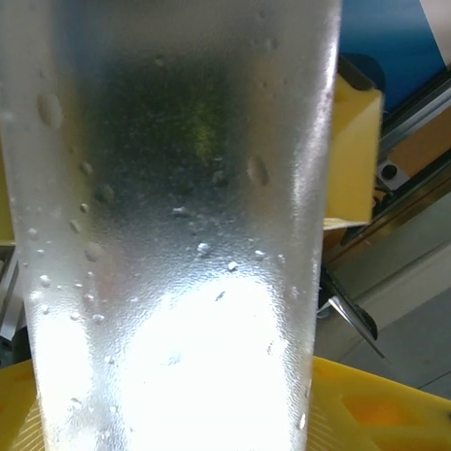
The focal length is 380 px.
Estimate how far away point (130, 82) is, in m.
0.065
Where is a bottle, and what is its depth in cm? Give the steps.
Position in the image: (169, 243)
Endpoints: (15, 233), (321, 233)
Apparent size = 321 - 15 = 306 px
Real size ≈ 5.7 cm
Depth = focal length · real size / apparent size = 380 · 5.7 / 306 = 7.1 cm
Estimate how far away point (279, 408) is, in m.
0.073
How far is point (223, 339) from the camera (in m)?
0.073
